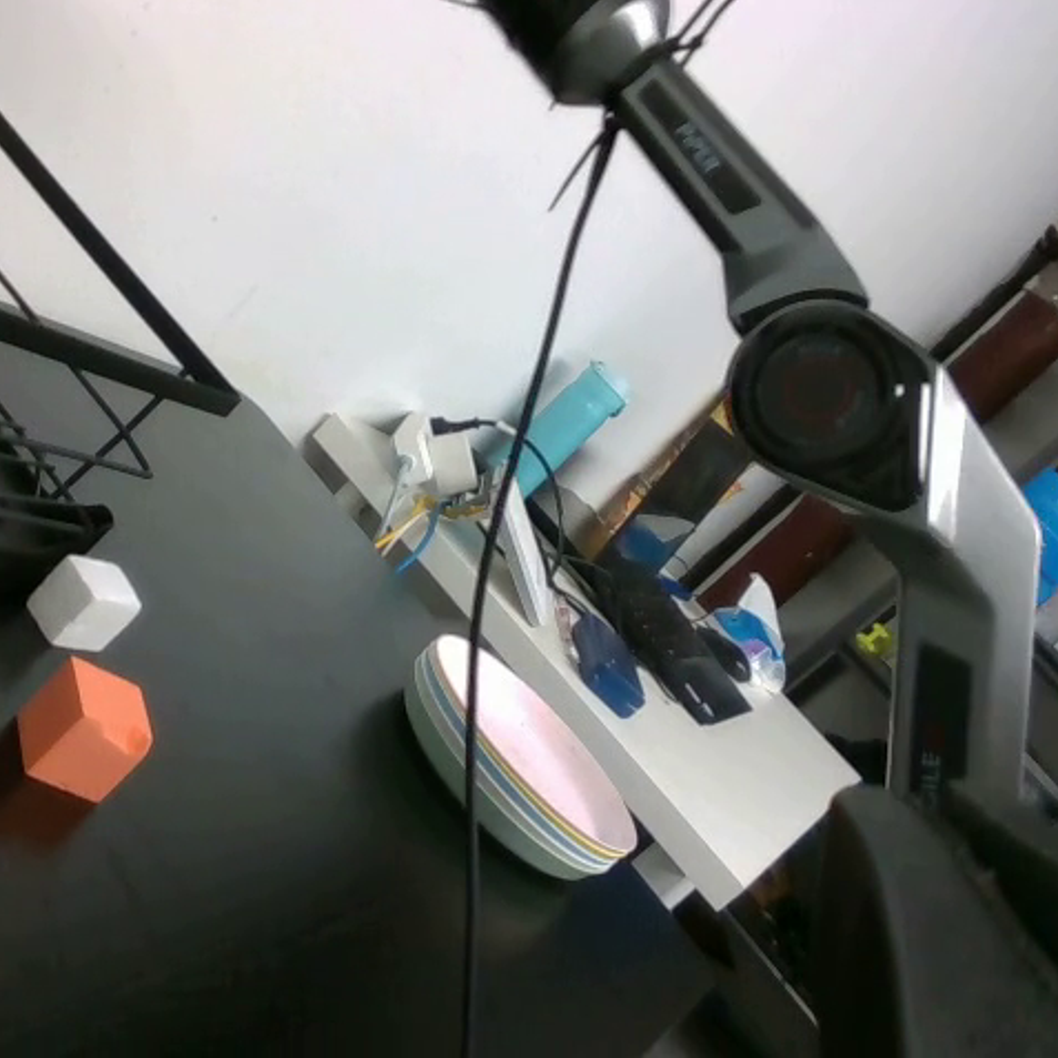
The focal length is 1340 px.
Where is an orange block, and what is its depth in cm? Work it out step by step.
Location: (85, 730)
Edge pixels: (27, 704), (141, 758)
Apparent span = √((141 - 27)² + (758 - 704)²) = 126 px
Real span ≈ 5.3 cm
Distance from the camera = focal length × real span / apparent span = 1340 × 5.3 / 126 = 56.4 cm
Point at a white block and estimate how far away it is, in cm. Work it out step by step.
Location: (85, 602)
Edge pixels: (49, 638), (118, 569)
Apparent span = √((118 - 49)² + (638 - 569)²) = 98 px
Real span ≈ 4.6 cm
Distance from the camera = focal length × real span / apparent span = 1340 × 4.6 / 98 = 62.9 cm
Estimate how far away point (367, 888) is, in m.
0.67
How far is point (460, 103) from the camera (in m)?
1.19
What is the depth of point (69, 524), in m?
0.65
